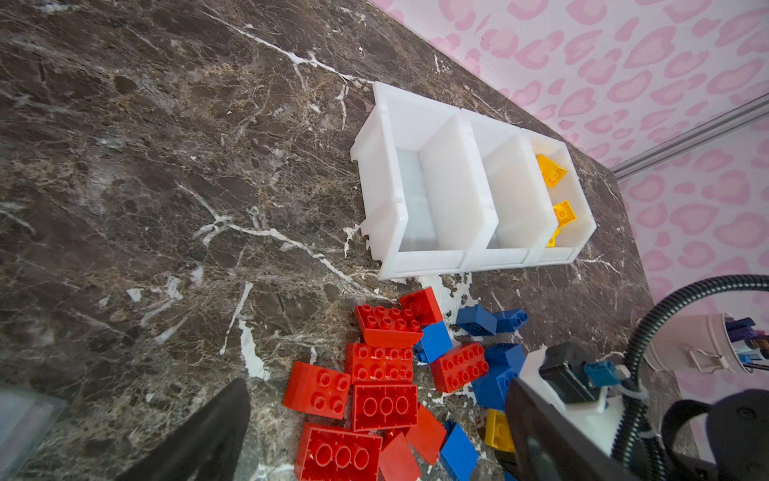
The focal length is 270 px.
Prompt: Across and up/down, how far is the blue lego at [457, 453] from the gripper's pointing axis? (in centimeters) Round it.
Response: The in-plane displacement from the gripper axis to the blue lego at [457, 453] amounts to 8 cm to the right and 20 cm down.

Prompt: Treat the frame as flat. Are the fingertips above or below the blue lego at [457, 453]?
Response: The fingertips appear above the blue lego at [457, 453] in the frame.

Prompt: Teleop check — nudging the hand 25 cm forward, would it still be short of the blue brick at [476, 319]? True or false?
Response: False

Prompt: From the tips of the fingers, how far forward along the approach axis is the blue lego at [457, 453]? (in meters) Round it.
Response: Around 0.08 m forward.

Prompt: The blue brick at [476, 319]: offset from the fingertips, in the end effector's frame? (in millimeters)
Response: Move the gripper 113 mm to the right, 123 mm down and 169 mm forward.

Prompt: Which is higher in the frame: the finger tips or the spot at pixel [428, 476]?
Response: In the frame, the finger tips appear higher than the spot at pixel [428, 476].

